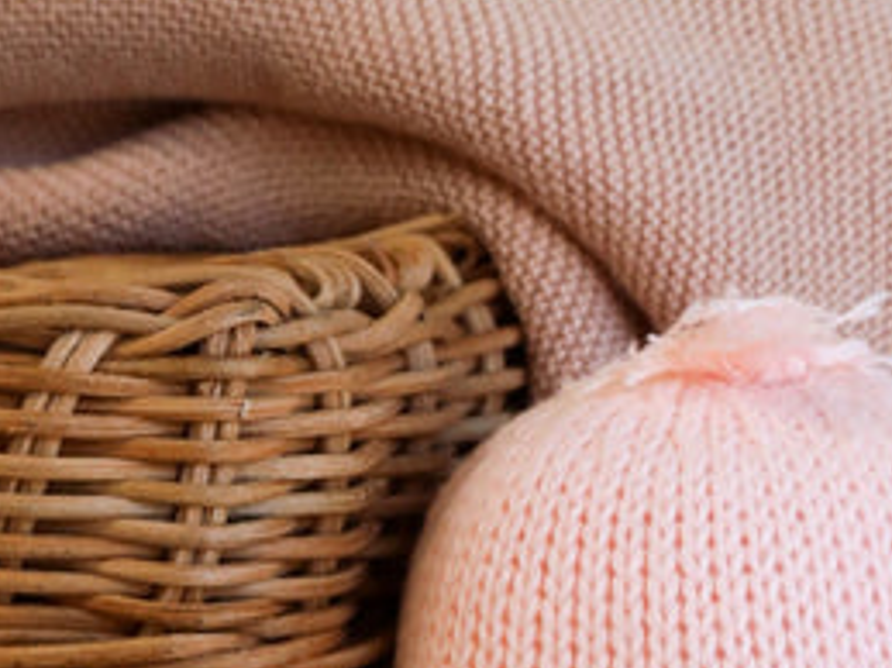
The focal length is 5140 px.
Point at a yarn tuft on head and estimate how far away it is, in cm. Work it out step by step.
Location: (755, 346)
Edge pixels: (607, 377), (890, 356)
Apparent size = sqrt((890 - 607)^2 + (377 - 356)^2) = 284 px
Physical size ≈ 3.9 cm
Depth = focal length * physical size / apparent size = 5140 * 3.9 / 284 = 70.6 cm
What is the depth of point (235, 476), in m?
0.681
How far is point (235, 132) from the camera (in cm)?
75.9
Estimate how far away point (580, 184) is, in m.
0.745
